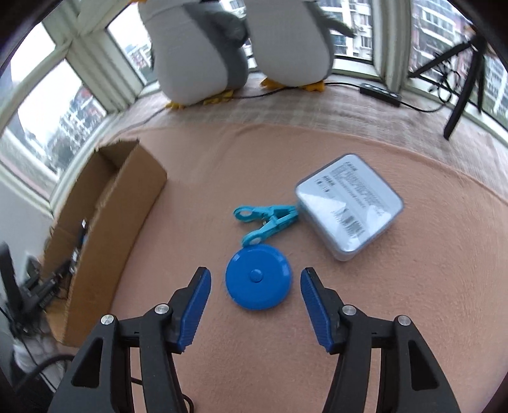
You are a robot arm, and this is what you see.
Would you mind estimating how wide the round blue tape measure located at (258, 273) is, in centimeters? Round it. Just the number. 5
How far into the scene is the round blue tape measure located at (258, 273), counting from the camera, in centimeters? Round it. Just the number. 14
